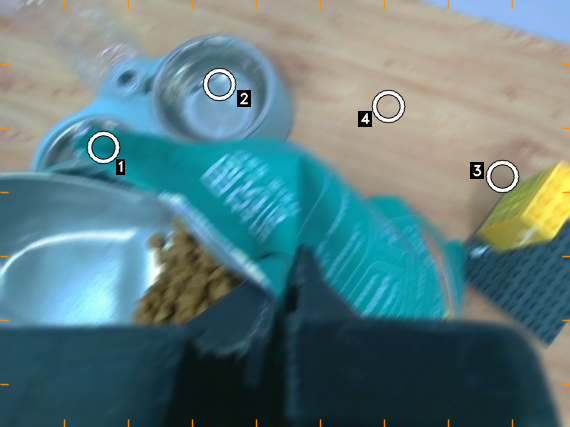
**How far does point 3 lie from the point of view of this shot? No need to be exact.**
45 centimeters.

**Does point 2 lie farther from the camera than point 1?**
Yes.

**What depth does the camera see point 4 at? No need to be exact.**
47 centimeters.

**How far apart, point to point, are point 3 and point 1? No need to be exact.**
44 centimeters.

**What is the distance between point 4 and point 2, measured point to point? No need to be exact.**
20 centimeters.

